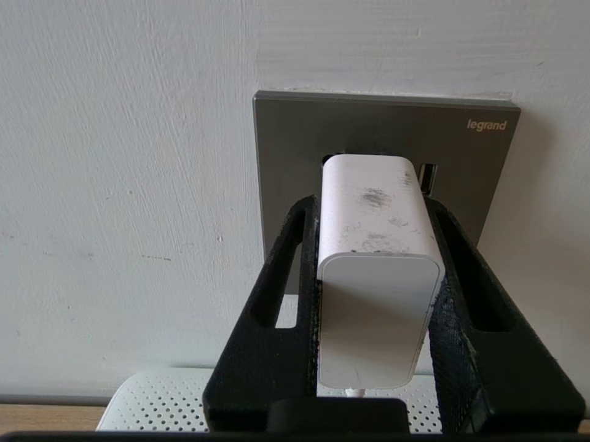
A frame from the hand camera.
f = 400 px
Operator: the depth at the surface at 557,404?
Robot: 61 millimeters
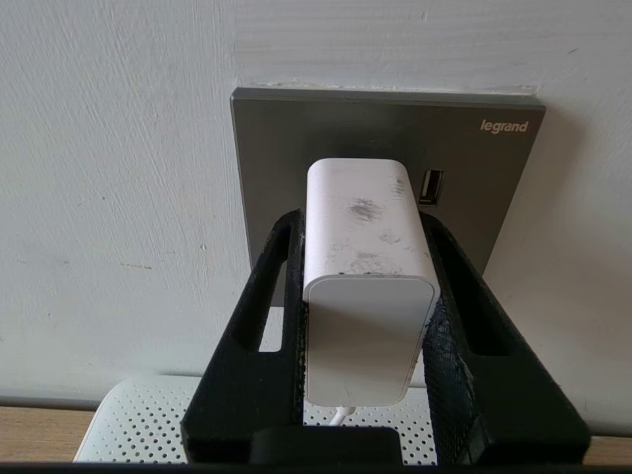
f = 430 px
Operator: the depth at the surface at 394,106?
Robot: 112 millimeters
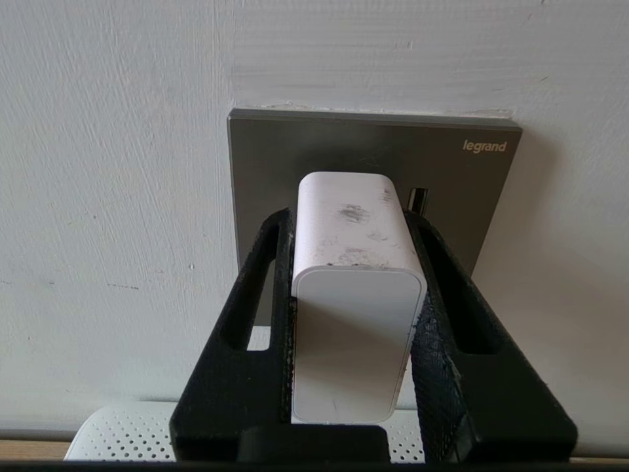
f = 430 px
Operator: the depth at the surface at 285,164?
Robot: 125 millimeters
